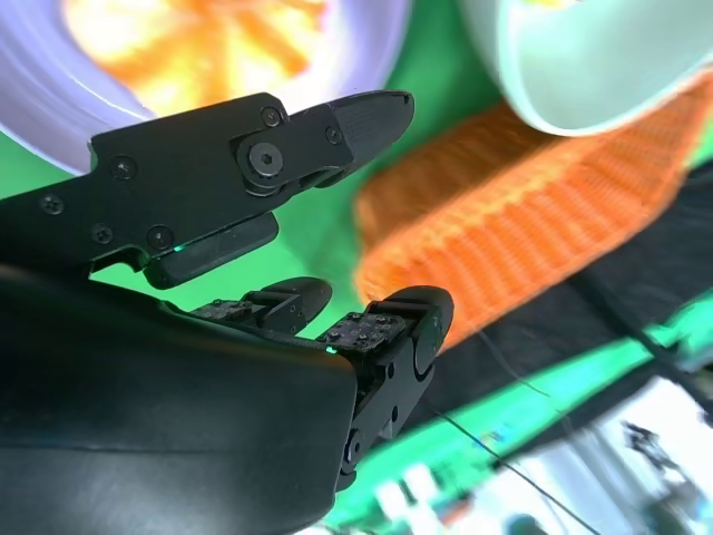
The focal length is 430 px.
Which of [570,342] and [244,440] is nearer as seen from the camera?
[244,440]

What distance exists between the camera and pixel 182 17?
0.19 m

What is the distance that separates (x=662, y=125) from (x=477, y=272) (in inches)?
7.55

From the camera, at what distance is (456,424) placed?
2.639 ft

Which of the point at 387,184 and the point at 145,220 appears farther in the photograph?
the point at 387,184

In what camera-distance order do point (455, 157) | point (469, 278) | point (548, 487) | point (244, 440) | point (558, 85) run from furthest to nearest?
point (548, 487)
point (469, 278)
point (455, 157)
point (558, 85)
point (244, 440)

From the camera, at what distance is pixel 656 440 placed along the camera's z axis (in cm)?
127.2

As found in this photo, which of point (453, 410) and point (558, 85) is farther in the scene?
point (453, 410)

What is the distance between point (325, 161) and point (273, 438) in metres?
0.05

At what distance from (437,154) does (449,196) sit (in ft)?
0.20

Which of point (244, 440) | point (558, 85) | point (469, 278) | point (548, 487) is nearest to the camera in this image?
point (244, 440)

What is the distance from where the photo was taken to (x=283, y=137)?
0.273 ft

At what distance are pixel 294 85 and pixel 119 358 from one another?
0.716 feet

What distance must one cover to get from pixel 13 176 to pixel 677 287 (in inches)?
39.92

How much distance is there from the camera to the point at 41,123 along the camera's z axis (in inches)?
7.66

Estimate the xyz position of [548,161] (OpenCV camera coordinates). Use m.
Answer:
(0.116, -0.066, 0.268)

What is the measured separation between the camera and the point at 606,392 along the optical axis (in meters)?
1.07

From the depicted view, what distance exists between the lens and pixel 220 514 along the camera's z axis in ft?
0.19

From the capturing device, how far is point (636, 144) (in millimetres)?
374

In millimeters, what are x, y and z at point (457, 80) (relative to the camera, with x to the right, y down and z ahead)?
(65, -127, 294)

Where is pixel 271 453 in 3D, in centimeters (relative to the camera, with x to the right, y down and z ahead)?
(-1.3, 2.8, 6.4)

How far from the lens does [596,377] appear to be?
902 millimetres

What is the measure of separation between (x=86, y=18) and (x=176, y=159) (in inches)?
6.17
